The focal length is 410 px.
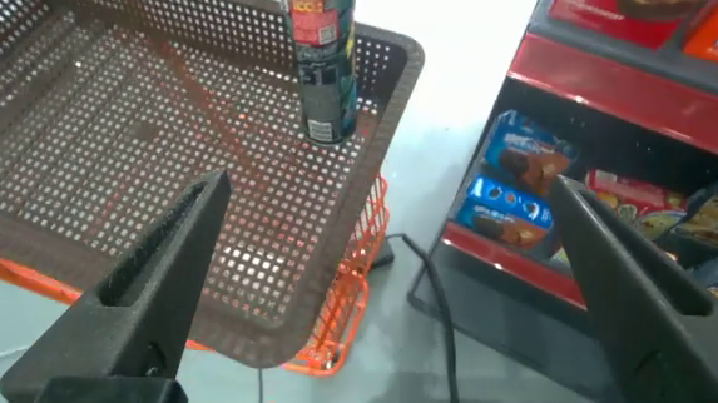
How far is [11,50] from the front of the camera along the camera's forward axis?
1.648ft

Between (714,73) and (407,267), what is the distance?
2.802ft

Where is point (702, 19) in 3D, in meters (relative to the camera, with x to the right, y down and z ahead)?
(0.272, -0.145, 0.328)

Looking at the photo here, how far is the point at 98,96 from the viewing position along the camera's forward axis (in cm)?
47.2

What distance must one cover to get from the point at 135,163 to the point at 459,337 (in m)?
0.876

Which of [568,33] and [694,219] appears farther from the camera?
[694,219]

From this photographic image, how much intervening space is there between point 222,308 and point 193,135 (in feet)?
0.651

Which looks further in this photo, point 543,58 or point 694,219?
point 694,219

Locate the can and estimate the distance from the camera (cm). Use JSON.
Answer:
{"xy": [320, 59], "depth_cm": 33.4}

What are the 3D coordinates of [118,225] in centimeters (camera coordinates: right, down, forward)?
(-23.6, 2.4, 39.7)

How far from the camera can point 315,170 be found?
0.429 m

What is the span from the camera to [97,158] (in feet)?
1.421

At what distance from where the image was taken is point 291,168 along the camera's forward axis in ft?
1.411

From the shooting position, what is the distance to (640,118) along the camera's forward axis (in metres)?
0.358

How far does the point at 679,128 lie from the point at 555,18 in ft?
0.468

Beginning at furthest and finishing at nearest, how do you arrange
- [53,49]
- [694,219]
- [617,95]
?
[694,219], [53,49], [617,95]

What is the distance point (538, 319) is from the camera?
3.413 feet

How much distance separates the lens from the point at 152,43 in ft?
1.685
